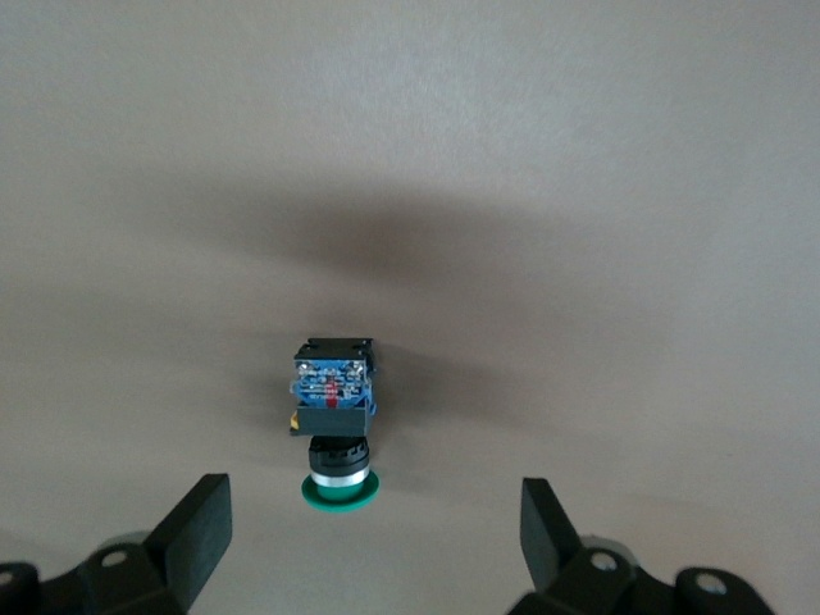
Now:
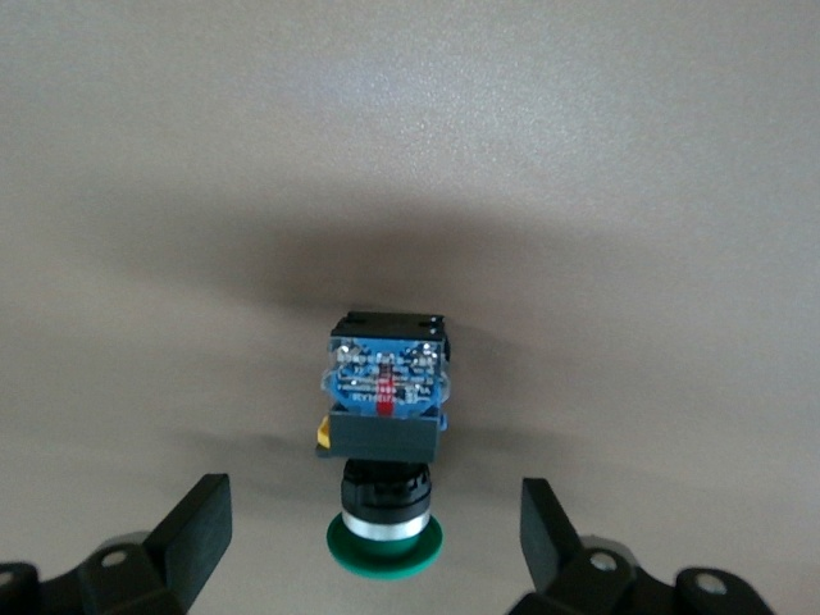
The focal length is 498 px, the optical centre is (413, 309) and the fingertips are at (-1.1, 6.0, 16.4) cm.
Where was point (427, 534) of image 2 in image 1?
[368, 481]
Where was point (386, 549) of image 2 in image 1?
[341, 492]
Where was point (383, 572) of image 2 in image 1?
[340, 507]
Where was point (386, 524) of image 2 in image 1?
[339, 476]
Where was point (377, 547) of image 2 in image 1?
[334, 492]
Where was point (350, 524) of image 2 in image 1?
[315, 478]
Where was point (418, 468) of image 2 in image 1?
[357, 439]
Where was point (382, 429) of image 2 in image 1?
[331, 416]
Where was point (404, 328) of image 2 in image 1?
[342, 351]
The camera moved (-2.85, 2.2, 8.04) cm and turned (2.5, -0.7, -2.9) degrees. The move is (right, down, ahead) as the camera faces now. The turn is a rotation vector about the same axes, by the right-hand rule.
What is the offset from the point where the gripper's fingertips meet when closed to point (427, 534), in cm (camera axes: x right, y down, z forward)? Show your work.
Match in image 1: (368, 481)
Lens distortion: small
Corrected for the turn = (368, 481) rotated by (-2.5, 0.7, 2.9) degrees = (364, 503)
Shift in x = 364 - 427 = -63 px
Pixels from centre = 364 - 413 = -49 px
Depth = (focal length * move right - pixels from centre * move ahead) / shift = (498 * (-2.85) - (-49) * 8.04) / (-63) = (-1419.3 - (-393.96)) / (-63) = -1025.34 / (-63) = 16.3 cm
Right of the camera = (x - centre x) * depth / focal length = (427 - 413) * 16.3 / 498 = 0.5 cm
Down from the camera = (y - centre y) * depth / focal length = (534 - 309) * 16.3 / 498 = 7.4 cm
Offset = (right, down, depth) - fingertips = (0.5, 7.4, 16.3) - (-1.1, 6.0, 16.4) = (1.6, 1.4, -0.1) cm
Between the fingers? maybe
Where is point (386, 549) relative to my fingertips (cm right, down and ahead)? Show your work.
Match in image 1: (341, 492)
Lens distortion: small
Corrected for the turn = (341, 492) rotated by (-2.5, 0.7, 2.9) degrees = (336, 513)
Shift in x = 336 - 386 = -50 px
Pixels from centre = 336 - 413 = -77 px
Depth = (focal length * move right - pixels from centre * move ahead) / shift = (498 * (-2.85) - (-77) * 8.04) / (-50) = (-1419.3 - (-619.08)) / (-50) = -800.22 / (-50) = 16.0 cm
Right of the camera = (x - centre x) * depth / focal length = (386 - 413) * 16.0 / 498 = -0.9 cm
Down from the camera = (y - centre y) * depth / focal length = (549 - 309) * 16.0 / 498 = 7.7 cm
Offset = (right, down, depth) - fingertips = (-0.9, 7.7, 16.0) - (-1.1, 6.0, 16.4) = (0.2, 1.7, -0.4) cm
Between the fingers? maybe
